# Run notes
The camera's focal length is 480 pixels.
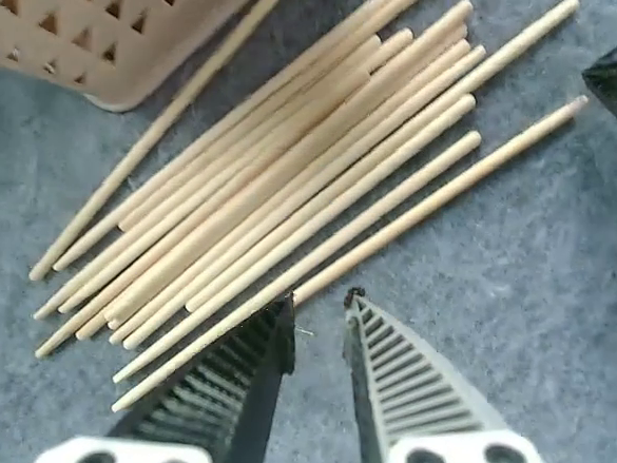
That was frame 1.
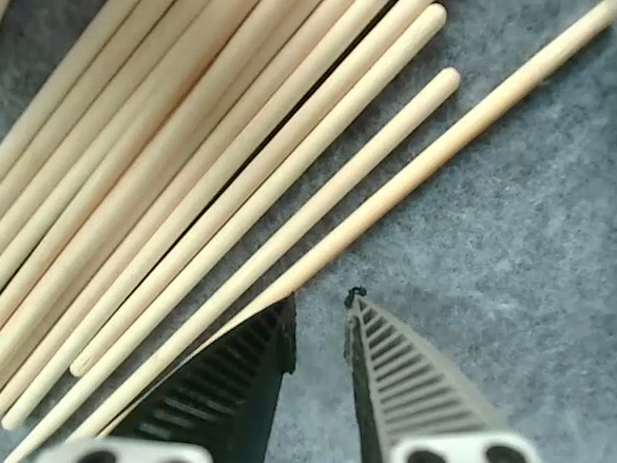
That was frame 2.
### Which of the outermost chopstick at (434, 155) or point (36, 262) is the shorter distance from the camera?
the outermost chopstick at (434, 155)

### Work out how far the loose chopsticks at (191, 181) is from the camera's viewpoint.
5.1 inches

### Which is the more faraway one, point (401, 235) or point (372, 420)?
point (401, 235)

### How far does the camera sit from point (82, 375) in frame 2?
6.0 inches

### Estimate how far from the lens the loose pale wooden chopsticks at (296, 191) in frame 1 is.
7.7 inches

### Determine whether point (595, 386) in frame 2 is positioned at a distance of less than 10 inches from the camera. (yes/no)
yes

